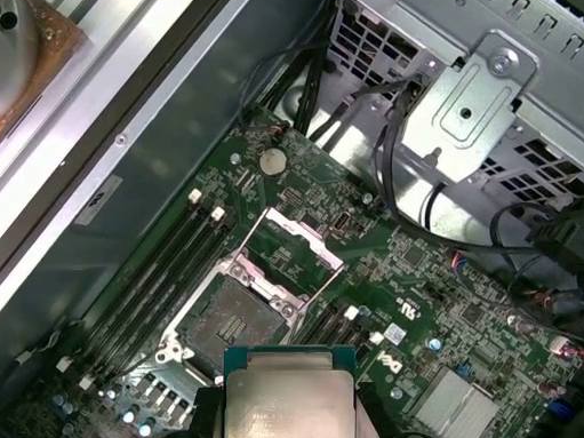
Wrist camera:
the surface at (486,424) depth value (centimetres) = 31.9
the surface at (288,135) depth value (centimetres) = 33.8
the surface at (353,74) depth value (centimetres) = 34.9
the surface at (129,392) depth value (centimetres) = 31.4
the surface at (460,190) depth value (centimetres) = 35.5
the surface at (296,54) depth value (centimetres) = 36.2
